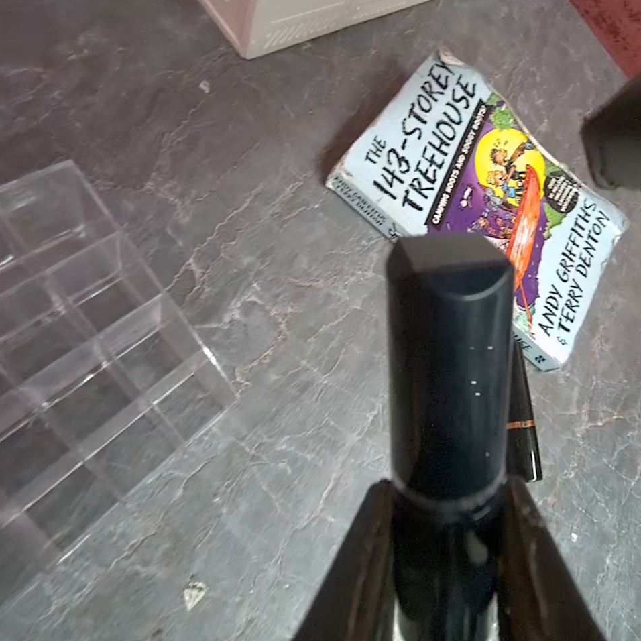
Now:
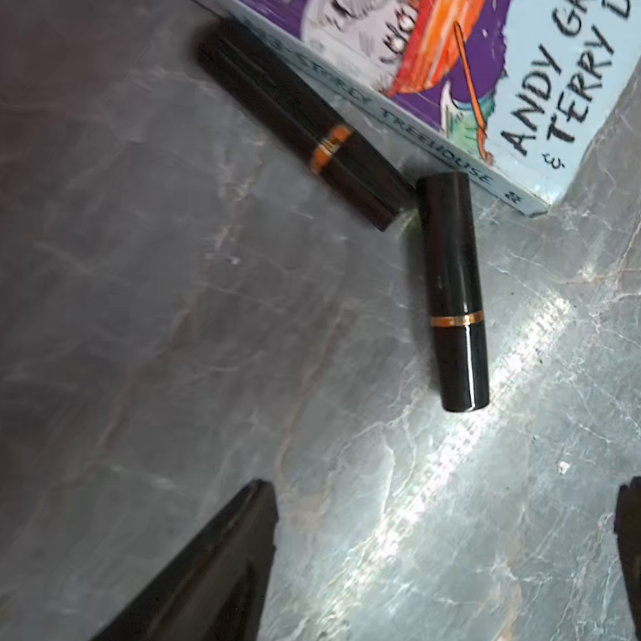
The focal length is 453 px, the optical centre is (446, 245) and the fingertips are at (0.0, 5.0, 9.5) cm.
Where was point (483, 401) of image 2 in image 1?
[538, 476]
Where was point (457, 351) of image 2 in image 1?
[525, 442]
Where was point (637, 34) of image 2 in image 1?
[591, 284]
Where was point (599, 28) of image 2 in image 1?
[575, 280]
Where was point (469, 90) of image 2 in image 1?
[524, 301]
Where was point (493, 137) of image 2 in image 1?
[535, 325]
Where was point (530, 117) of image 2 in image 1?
[550, 317]
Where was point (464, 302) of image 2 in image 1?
[526, 413]
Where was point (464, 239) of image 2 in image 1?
[524, 377]
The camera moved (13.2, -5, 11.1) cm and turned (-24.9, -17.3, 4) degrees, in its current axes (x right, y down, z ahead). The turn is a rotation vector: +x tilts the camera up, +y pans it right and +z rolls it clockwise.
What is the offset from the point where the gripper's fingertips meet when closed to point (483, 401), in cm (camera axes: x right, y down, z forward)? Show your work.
In image 1: (538, 476)
Lens distortion: small
Corrected for the turn = (538, 476) rotated by (24.9, 17.3, -4) degrees = (686, 261)
Parallax in x = 686 - 483 = 203 px
Pixels from centre = 686 - 446 = 240 px
Depth = (focal length * move right - pixels from centre * move ahead) / parallax = (453 * 13.2 - 240 * 11.1) / 203 = (5979.6 - 2664) / 203 = 3315.6 / 203 = 16.3 cm
Right of the camera: about 1.3 cm
Down from the camera: about 5.3 cm
Offset = (right, down, depth) - fingertips = (1.3, 5.3, 16.3) - (0.0, 5.0, 9.5) = (1.3, 0.3, 6.8) cm
Between the fingers? no
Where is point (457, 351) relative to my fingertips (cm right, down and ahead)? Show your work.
In image 1: (525, 442)
Lens distortion: small
Corrected for the turn = (525, 442) rotated by (24.9, 17.3, -4) degrees = (674, 231)
Parallax in x = 674 - 457 = 217 px
Pixels from centre = 674 - 446 = 228 px
Depth = (focal length * move right - pixels from centre * move ahead) / parallax = (453 * 13.2 - 228 * 11.1) / 217 = (5979.6 - 2530.8) / 217 = 3448.8 / 217 = 15.9 cm
Right of the camera: about 0.4 cm
Down from the camera: about 3.5 cm
Offset = (right, down, depth) - fingertips = (0.4, 3.5, 15.9) - (0.0, 5.0, 9.5) = (0.4, -1.5, 6.4) cm
Between the fingers? no
